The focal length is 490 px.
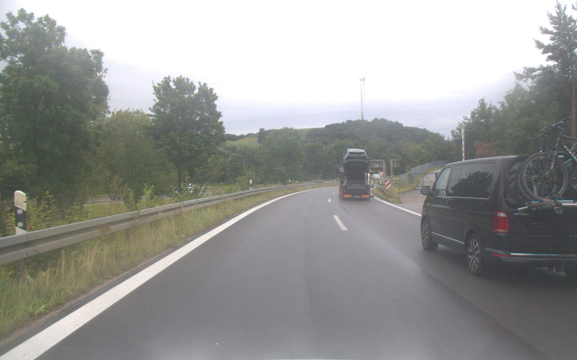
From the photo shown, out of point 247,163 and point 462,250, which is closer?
point 462,250

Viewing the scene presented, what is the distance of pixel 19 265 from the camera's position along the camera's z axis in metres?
6.31

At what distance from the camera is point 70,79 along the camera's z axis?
27.6m

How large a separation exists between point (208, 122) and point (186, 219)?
2614cm

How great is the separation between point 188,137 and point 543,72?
23.4 metres

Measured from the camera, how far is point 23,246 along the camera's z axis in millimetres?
6274

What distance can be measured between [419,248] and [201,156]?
2639 cm

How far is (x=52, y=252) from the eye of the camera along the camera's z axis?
727 centimetres

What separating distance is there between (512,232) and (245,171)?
2630cm

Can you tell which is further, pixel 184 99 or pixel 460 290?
pixel 184 99

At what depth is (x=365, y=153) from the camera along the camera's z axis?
35.4 m

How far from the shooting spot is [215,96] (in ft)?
123

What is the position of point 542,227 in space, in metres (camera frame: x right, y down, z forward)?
(3.32, 0.59, 6.42)

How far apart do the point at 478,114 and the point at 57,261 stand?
265 feet

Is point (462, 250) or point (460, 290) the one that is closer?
point (460, 290)

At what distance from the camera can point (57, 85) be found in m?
26.2

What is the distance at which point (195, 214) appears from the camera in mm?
14604

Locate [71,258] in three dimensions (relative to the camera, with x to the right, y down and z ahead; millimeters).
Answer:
(-3118, 1076, 7112)

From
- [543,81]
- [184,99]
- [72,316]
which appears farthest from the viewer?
[184,99]

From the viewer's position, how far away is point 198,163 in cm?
3574

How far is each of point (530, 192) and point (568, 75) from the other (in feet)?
83.3

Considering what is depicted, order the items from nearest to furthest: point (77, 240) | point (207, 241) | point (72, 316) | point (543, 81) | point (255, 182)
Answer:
point (72, 316) < point (77, 240) < point (207, 241) < point (543, 81) < point (255, 182)

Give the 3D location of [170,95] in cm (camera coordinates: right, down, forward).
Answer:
(-872, -598, 3659)
